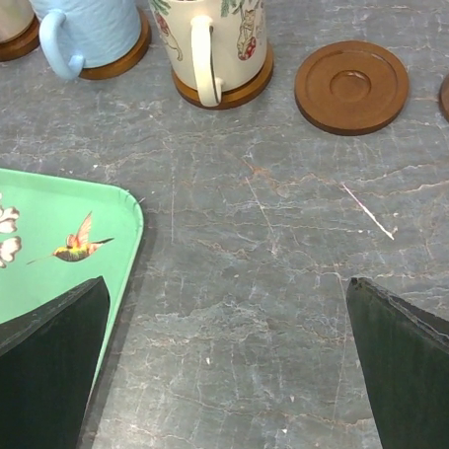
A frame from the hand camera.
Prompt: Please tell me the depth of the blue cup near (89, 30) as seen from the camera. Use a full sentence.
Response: The camera sees the blue cup near (89, 30) at a depth of 16.7 inches.

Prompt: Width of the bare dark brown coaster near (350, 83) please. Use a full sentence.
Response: From the image, the width of the bare dark brown coaster near (350, 83) is estimated at 4.2 inches.

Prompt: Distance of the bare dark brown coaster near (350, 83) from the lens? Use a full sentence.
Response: Seen from the camera, the bare dark brown coaster near (350, 83) lies at a depth of 16.6 inches.

